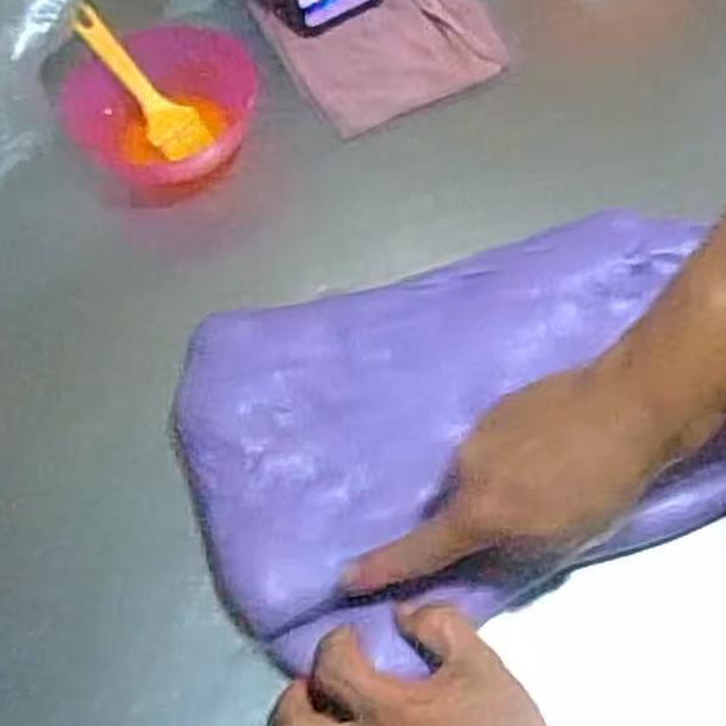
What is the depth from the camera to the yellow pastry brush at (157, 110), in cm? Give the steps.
Edges: (72, 15), (206, 149)
Actual size across the line of sight ~ 14.3 cm
Apparent size = sqrt((206 - 72)**2 + (149 - 15)**2) = 190 px
Focal length ~ 980 px
Distance from the camera = focal length * actual size / apparent size = 980 * 14.3 / 190 = 73.8 cm
